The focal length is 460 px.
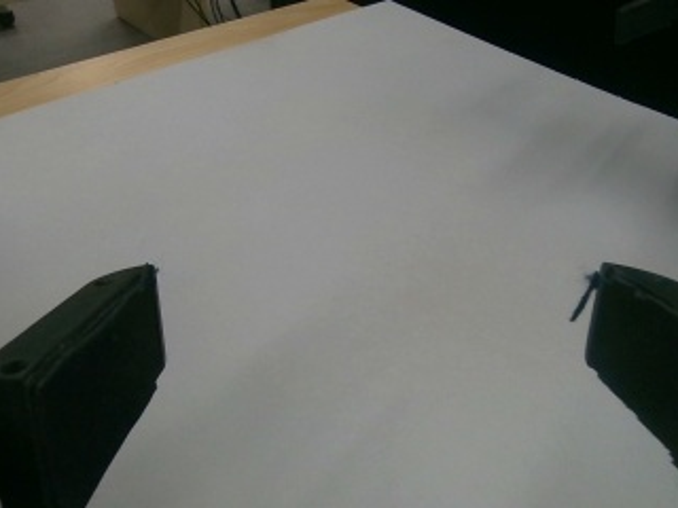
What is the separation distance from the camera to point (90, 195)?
304 mm

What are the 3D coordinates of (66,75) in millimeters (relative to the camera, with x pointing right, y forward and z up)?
(-266, 439, 175)

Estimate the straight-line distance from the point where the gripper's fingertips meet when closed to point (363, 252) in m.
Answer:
0.184

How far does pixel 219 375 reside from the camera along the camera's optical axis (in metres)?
0.228

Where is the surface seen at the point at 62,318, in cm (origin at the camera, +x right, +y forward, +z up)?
(-4.2, 6.9, -1.0)

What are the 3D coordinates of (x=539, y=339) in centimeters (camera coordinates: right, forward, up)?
(11.5, 26.7, -4.9)

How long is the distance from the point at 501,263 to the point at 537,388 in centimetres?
8.9

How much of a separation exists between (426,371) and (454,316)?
0.141ft

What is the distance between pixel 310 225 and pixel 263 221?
0.103 feet

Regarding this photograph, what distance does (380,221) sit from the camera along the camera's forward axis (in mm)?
320

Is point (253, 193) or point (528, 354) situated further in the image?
point (253, 193)

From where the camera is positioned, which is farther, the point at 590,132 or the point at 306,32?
the point at 306,32

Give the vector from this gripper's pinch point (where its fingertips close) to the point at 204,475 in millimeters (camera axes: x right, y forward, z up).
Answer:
(-65, 82, -88)

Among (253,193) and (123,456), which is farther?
(253,193)

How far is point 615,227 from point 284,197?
9.67 inches

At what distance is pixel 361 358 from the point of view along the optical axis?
245mm

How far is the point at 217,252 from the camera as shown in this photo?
0.283 metres

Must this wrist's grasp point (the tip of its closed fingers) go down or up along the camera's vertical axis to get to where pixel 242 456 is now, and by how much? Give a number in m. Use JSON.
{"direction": "down", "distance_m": 0.083}

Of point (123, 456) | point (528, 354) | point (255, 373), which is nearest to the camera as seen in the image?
point (123, 456)

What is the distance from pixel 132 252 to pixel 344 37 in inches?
14.88

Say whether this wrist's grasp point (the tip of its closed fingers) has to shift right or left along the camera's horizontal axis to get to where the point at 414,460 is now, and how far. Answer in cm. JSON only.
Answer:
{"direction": "right", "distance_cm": 2.8}

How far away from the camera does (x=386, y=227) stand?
1.039ft

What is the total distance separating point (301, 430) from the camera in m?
0.215

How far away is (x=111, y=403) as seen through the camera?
7.2 cm

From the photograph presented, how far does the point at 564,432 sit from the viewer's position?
23.0cm

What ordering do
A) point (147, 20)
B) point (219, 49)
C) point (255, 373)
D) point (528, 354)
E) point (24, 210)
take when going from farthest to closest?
1. point (147, 20)
2. point (219, 49)
3. point (24, 210)
4. point (528, 354)
5. point (255, 373)

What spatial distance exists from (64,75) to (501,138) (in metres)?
0.420
